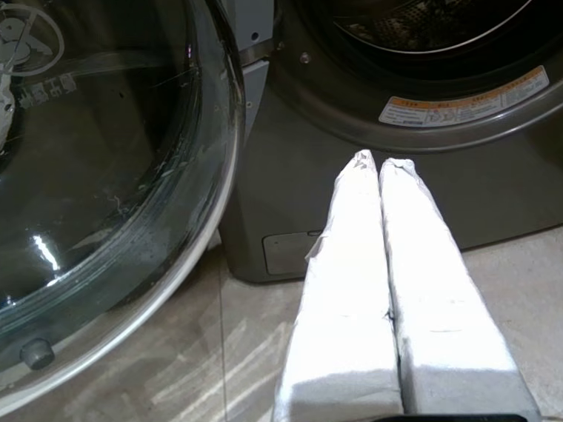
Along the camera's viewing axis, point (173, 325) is 0.825 m out.
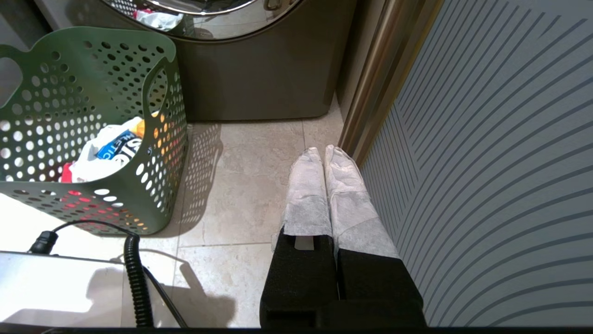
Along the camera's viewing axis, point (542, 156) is 0.191 m out.
